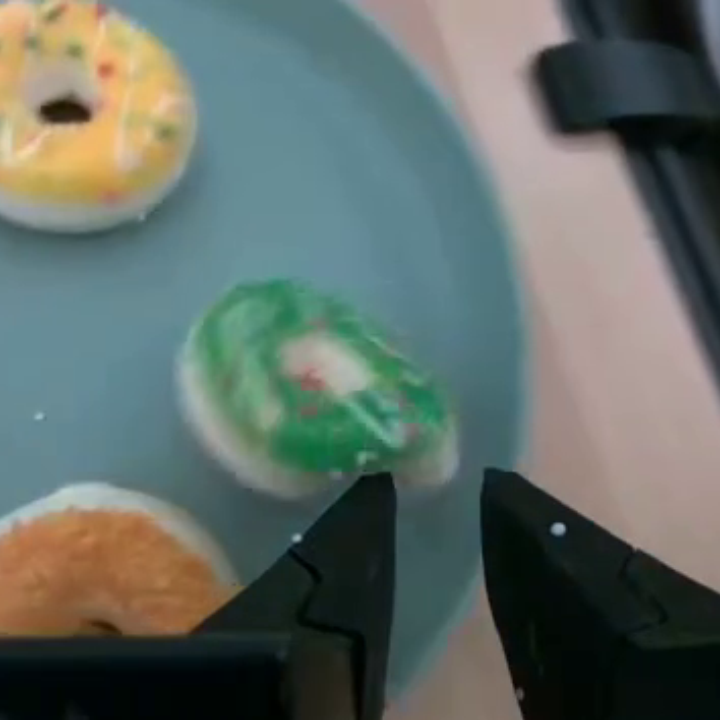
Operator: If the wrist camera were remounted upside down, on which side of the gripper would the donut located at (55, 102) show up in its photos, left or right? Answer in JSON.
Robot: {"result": "right"}
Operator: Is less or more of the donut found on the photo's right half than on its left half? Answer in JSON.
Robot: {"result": "less"}
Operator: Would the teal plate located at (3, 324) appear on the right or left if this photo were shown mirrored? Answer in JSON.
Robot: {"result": "right"}
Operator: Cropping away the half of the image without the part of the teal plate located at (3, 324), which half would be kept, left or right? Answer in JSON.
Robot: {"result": "left"}
